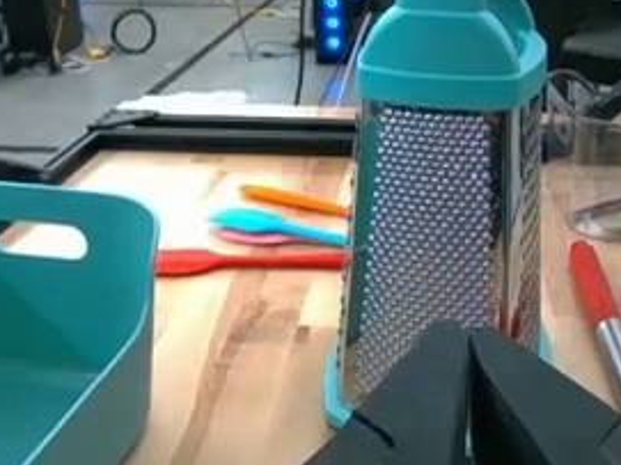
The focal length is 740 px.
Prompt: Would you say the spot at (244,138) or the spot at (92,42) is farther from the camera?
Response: The spot at (92,42).

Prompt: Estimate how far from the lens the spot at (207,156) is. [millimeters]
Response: Around 730 millimeters.

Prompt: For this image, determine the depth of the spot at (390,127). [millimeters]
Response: Around 306 millimeters.

